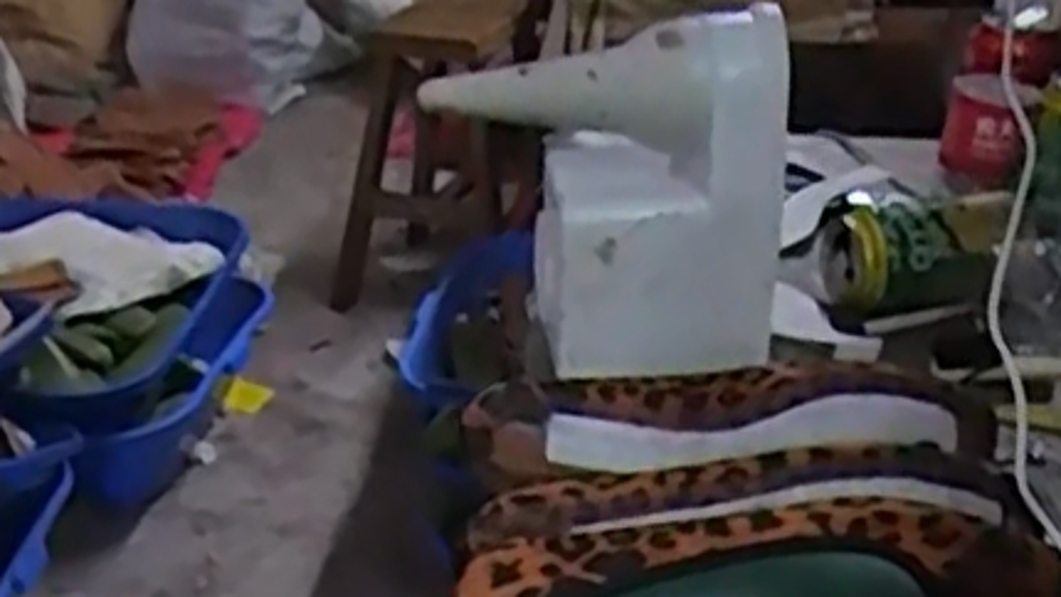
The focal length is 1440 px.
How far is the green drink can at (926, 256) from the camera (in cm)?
86.9
